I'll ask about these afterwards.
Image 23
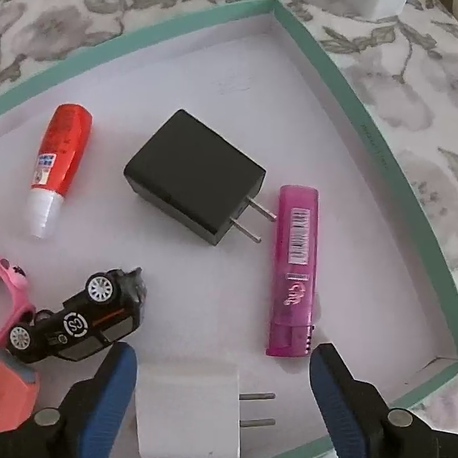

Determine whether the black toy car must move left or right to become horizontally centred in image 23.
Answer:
Right
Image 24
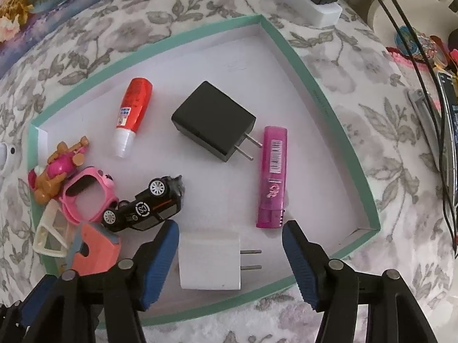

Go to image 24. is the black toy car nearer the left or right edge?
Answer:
Left
